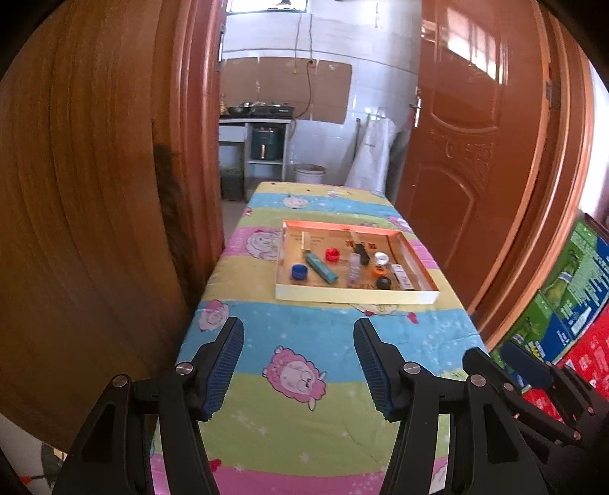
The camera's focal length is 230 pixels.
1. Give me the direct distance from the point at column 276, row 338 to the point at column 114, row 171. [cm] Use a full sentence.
The direct distance between the point at column 276, row 338 and the point at column 114, row 171 works out to 28.8 cm.
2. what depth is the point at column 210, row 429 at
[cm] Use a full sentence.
In camera coordinates, the point at column 210, row 429 has a depth of 19.9 cm.
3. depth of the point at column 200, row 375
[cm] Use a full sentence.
In camera coordinates, the point at column 200, row 375 has a depth of 7.2 cm.
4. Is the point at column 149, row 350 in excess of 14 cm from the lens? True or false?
true
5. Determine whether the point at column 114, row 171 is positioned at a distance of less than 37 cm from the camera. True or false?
true
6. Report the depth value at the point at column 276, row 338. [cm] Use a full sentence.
The point at column 276, row 338 lies at roughly 31.7 cm from the camera.
